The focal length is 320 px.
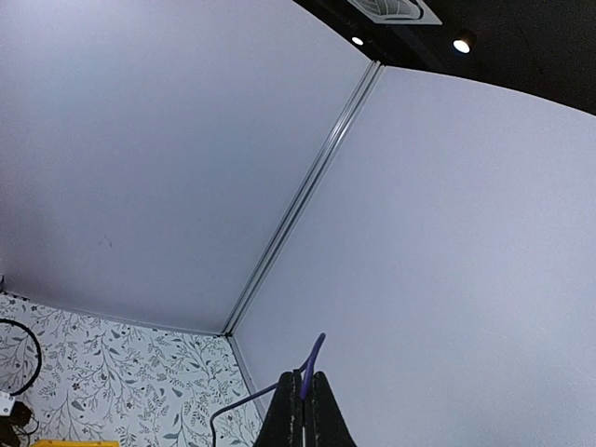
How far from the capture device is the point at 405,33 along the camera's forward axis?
121.31 inches

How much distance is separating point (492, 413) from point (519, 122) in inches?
19.05

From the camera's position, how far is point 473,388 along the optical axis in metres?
0.399

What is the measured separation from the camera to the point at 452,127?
22.40 inches

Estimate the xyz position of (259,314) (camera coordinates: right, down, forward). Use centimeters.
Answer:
(-11.7, 27.4, 90.6)

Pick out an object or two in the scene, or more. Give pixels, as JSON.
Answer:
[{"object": "purplish cable", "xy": [314, 354]}]

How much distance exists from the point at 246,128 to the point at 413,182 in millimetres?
405

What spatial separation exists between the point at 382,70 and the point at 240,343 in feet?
2.972

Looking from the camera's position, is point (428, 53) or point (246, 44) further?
point (428, 53)

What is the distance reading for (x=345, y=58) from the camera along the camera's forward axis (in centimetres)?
74.9

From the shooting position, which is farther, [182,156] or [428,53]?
[428,53]

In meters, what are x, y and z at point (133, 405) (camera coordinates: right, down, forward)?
(-0.366, 0.407, 0.555)

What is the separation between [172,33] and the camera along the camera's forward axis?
558 mm

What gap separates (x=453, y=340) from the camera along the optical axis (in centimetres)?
45.8

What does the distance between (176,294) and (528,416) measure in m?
0.887

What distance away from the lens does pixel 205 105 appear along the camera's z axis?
0.667m

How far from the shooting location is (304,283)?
0.792 m

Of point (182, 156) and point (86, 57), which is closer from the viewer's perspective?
point (86, 57)
